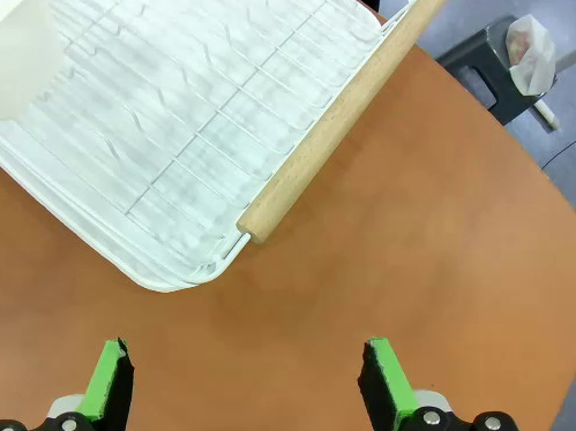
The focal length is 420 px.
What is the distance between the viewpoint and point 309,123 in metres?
0.333

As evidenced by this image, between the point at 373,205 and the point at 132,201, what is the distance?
18.9 cm

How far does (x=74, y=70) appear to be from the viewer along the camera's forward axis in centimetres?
29.3

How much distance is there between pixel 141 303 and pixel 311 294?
0.415 feet

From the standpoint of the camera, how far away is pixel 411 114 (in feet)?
1.195

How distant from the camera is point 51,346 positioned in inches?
10.19

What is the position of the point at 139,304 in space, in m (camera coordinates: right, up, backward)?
(-0.106, -0.064, -0.281)

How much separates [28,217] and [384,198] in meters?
0.284

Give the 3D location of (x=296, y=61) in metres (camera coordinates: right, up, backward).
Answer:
(0.008, 0.131, -0.341)

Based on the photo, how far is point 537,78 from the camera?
103.8 cm

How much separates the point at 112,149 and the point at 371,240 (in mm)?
212

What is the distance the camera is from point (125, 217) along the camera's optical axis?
27.8 centimetres

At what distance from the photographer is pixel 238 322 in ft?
0.972

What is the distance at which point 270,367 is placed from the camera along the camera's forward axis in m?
0.296

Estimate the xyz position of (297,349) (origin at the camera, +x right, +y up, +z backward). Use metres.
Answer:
(0.008, -0.101, -0.303)

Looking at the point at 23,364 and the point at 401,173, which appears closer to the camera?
the point at 23,364

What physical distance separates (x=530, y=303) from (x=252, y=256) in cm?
28.5

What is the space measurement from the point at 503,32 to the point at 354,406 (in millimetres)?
1293

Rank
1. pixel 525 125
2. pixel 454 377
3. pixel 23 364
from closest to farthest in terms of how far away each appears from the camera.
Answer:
pixel 23 364 → pixel 454 377 → pixel 525 125

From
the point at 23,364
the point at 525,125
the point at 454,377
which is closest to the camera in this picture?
the point at 23,364

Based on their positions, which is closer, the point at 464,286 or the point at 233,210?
the point at 233,210

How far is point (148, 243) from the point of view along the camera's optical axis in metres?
0.279

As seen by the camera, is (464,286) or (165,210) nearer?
(165,210)
